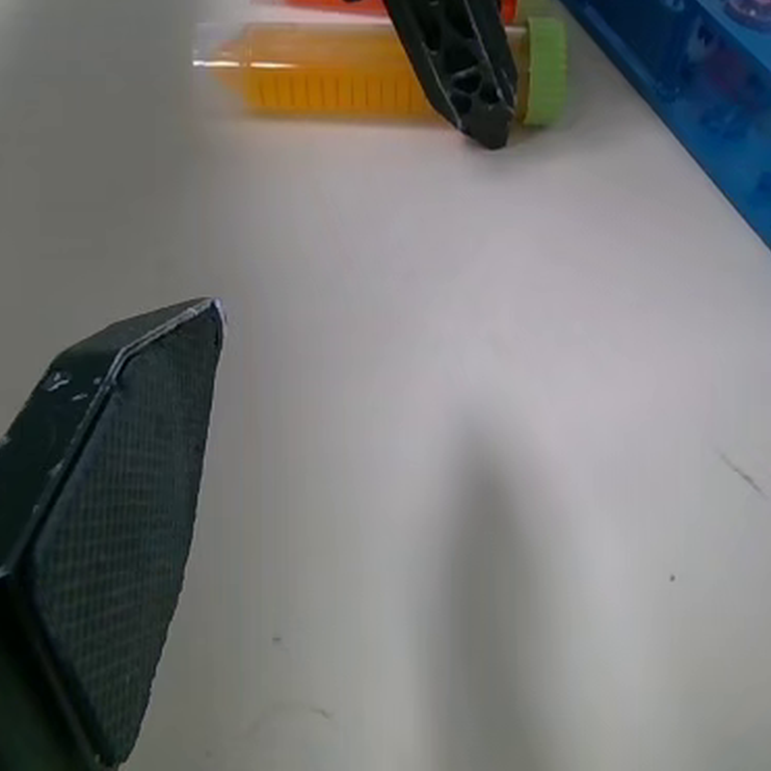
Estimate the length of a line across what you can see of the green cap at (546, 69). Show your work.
Physical size: about 3.6 cm
Edges: (543, 126), (550, 16)
Apparent size = sqrt((550 - 543)^2 + (126 - 16)^2) = 110 px
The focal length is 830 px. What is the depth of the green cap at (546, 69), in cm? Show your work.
Distance from the camera = focal length * physical size / apparent size = 830 * 3.6 / 110 = 27.2 cm
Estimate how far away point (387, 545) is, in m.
0.161
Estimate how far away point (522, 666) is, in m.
0.146
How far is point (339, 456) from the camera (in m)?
0.175
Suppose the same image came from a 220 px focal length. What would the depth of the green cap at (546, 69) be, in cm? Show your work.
Distance from the camera = focal length * physical size / apparent size = 220 * 3.6 / 110 = 7.2 cm
